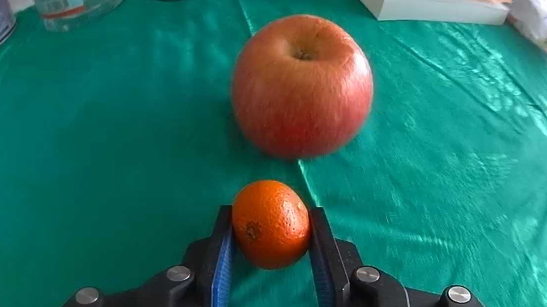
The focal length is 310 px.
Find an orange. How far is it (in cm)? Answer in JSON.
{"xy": [269, 215], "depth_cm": 10.3}
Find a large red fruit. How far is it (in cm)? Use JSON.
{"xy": [302, 78], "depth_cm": 11.8}
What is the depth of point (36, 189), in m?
0.130
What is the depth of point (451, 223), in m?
0.136
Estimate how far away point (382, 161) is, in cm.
15.7
